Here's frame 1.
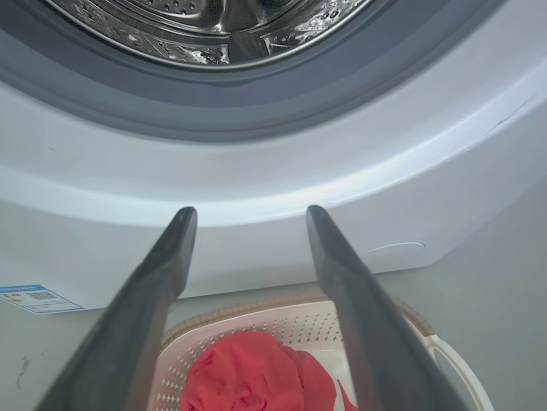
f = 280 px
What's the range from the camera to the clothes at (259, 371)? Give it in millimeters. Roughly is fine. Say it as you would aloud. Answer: Two hundred eighty-four millimetres
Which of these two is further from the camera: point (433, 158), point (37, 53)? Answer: Point (433, 158)
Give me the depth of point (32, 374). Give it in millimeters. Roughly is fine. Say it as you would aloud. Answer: Three hundred sixty-five millimetres
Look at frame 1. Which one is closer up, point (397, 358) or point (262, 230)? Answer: Point (397, 358)
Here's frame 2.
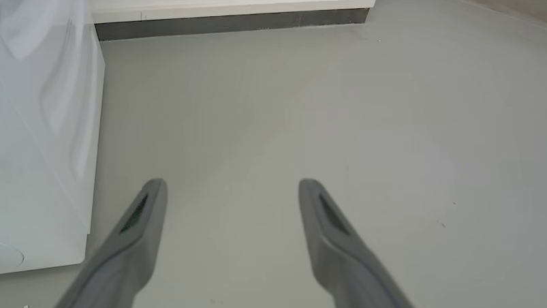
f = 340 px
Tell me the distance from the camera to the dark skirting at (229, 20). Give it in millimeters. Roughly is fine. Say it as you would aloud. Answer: Eight hundred sixty-three millimetres
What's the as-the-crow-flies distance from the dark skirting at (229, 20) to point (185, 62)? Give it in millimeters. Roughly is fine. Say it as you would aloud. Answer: One hundred sixty-nine millimetres
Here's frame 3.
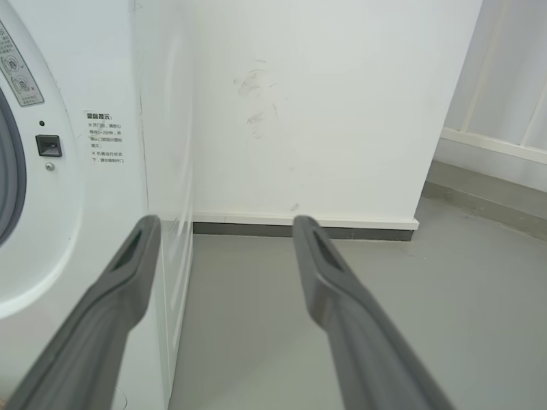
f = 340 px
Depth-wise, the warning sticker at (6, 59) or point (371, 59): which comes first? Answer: The warning sticker at (6, 59)
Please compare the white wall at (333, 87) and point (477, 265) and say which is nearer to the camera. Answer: The white wall at (333, 87)
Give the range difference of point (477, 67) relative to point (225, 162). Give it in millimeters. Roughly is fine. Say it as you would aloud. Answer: Four hundred fifty-six millimetres
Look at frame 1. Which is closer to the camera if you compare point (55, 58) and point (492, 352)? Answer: Point (55, 58)
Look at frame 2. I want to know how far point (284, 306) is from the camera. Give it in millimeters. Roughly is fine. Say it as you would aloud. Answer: Four hundred forty-nine millimetres
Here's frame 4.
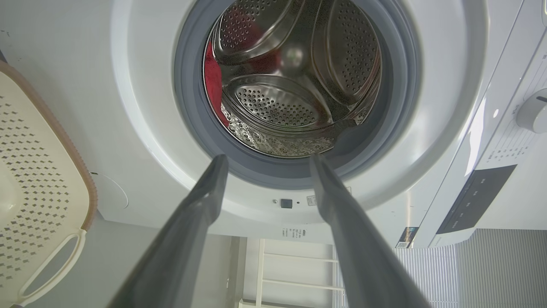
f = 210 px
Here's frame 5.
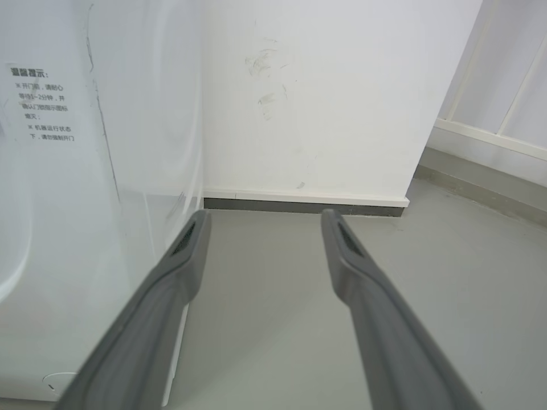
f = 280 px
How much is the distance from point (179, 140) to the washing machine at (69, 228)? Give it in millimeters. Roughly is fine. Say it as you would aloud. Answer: Two hundred fifty-eight millimetres
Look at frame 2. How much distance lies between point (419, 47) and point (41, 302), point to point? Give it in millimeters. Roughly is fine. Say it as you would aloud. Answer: Nine hundred eighty-two millimetres
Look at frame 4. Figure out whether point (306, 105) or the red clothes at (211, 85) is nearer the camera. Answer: The red clothes at (211, 85)
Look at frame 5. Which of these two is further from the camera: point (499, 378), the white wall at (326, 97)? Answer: The white wall at (326, 97)
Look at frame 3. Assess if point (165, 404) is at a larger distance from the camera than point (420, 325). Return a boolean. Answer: False
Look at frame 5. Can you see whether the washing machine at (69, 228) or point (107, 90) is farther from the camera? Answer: The washing machine at (69, 228)
